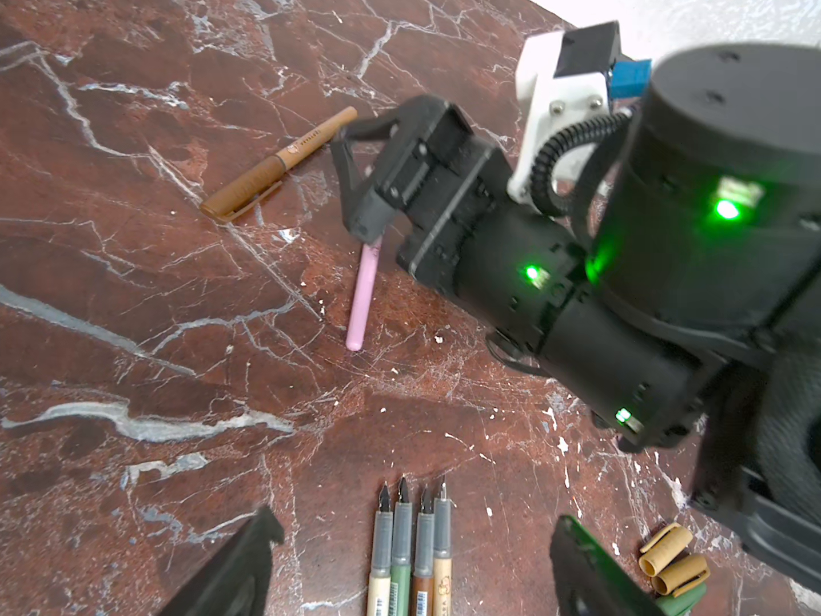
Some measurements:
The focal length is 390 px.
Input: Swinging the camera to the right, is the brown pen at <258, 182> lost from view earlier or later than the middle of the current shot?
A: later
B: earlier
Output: B
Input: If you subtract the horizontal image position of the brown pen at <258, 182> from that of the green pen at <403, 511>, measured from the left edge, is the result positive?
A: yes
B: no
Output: A
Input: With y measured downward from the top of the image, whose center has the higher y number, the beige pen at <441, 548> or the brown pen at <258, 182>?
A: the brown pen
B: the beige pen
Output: B
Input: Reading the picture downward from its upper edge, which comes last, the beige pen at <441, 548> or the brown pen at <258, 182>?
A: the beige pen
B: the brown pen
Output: A
